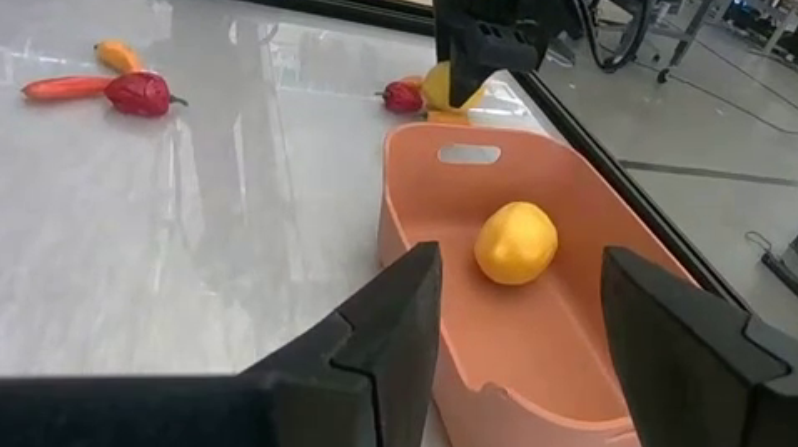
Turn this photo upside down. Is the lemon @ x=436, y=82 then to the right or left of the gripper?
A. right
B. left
A. right

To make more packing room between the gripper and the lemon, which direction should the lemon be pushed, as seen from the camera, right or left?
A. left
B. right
A. left

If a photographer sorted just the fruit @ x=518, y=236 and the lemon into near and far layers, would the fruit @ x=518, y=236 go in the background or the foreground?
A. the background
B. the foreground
B. the foreground

